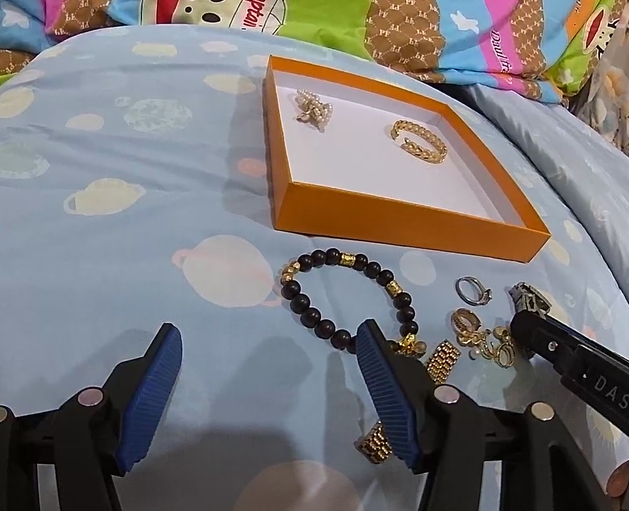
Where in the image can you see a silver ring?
[473,290]

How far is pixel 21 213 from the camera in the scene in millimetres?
132

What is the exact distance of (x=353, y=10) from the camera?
0.453m

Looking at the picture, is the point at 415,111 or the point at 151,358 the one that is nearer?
the point at 151,358

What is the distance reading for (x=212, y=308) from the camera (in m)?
0.140

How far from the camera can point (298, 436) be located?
118 millimetres

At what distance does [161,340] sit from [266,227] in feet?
0.310

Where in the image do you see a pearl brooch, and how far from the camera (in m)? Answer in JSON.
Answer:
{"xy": [313, 109], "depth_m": 0.277}

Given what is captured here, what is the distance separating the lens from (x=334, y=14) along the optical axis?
450 millimetres

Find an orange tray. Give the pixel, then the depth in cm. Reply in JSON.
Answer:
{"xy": [409, 221], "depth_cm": 18.6}

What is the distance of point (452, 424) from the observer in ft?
0.226

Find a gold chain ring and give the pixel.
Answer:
(419, 142)

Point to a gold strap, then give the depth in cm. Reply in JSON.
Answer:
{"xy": [440, 361], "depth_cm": 15.6}

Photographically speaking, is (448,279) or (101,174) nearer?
(101,174)

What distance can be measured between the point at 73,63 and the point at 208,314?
299mm

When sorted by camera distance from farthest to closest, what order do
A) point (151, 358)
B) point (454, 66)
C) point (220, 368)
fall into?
1. point (454, 66)
2. point (220, 368)
3. point (151, 358)

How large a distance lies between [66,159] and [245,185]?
0.113 metres

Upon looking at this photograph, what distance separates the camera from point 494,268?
22.1 centimetres

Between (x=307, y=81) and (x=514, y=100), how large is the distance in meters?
0.461

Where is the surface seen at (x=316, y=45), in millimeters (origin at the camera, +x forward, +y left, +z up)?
(428, -11, 292)

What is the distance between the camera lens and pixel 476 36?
0.517 m

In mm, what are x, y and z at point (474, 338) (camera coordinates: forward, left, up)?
(170, -86, -45)

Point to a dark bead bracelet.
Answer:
(346, 301)
